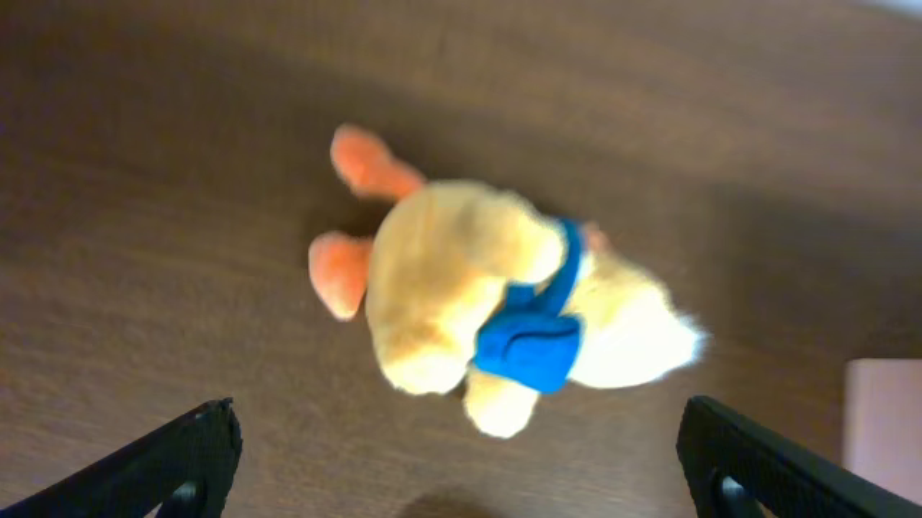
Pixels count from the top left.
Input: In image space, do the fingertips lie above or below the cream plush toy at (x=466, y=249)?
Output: below
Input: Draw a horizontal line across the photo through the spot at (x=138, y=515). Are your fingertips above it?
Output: yes
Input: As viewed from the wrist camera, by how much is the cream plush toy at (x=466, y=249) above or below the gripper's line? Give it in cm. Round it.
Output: 1 cm up
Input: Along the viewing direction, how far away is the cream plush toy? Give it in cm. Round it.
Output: 14 cm
